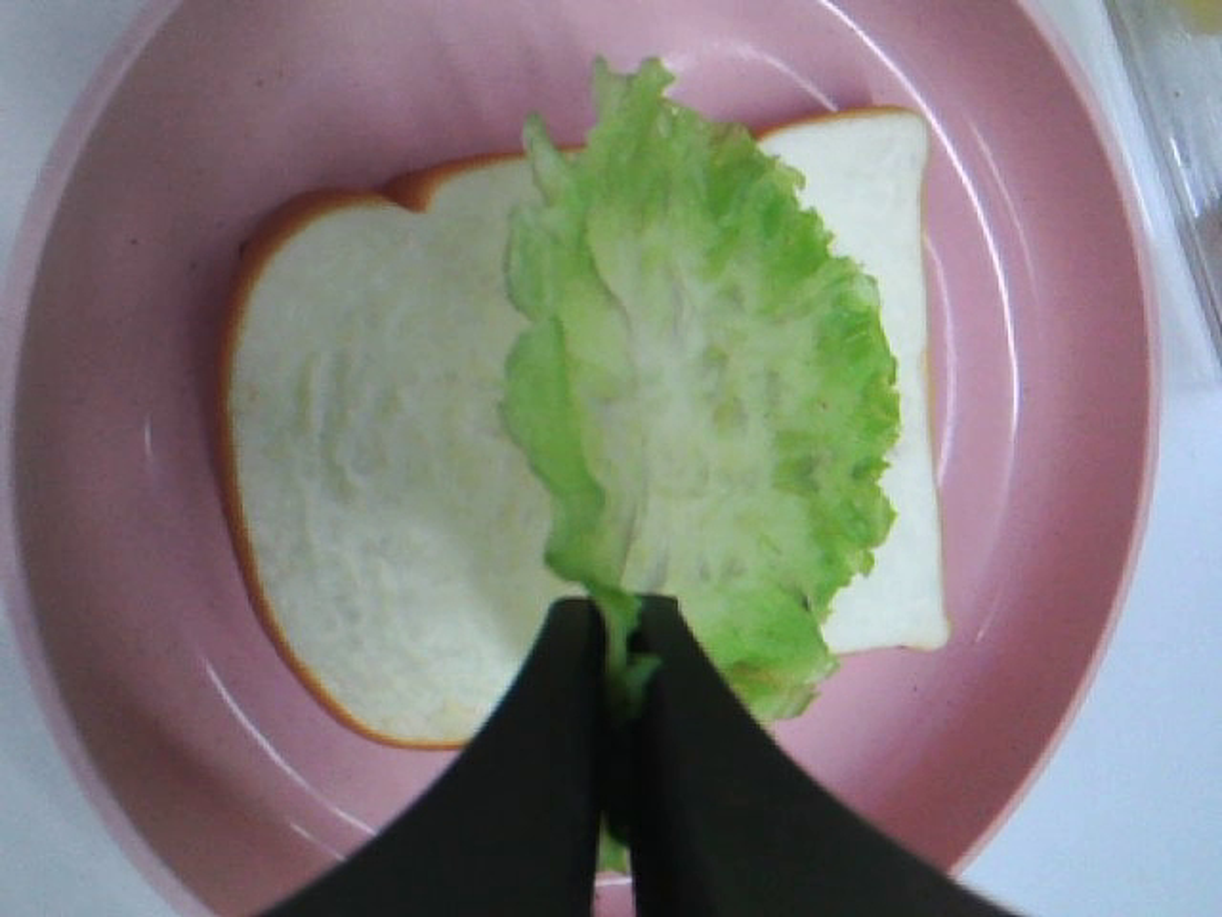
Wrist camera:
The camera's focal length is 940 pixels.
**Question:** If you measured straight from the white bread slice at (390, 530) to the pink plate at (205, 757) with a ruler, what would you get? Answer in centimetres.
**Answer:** 4.7

